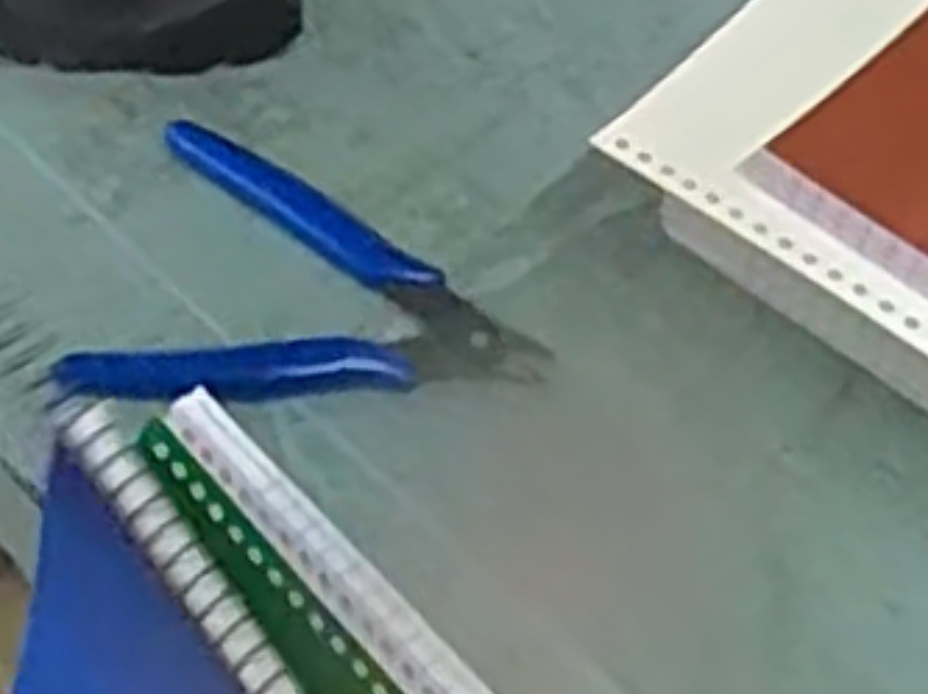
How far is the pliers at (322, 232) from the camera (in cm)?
44.4
